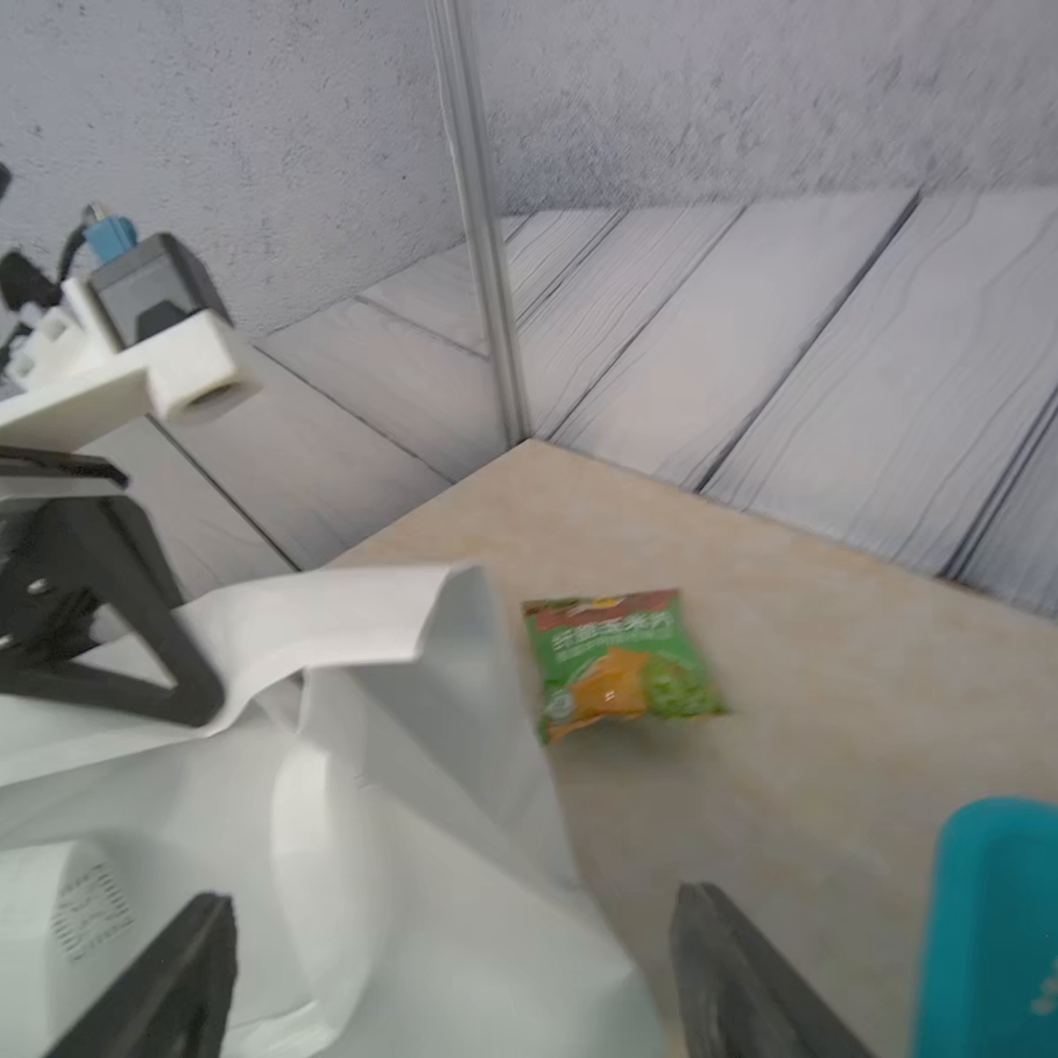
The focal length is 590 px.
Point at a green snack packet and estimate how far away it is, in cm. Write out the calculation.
Location: (614, 648)
Opposite edges: (541, 671), (692, 646)
Span in the image = sqrt((692 - 541)^2 + (671 - 646)^2) = 153 px
Physical span: about 10.4 cm
Distance = focal length * physical span / span in the image = 590 * 10.4 / 153 = 40.1 cm
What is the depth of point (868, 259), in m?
0.437
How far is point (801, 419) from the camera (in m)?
0.514
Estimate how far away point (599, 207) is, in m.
0.621
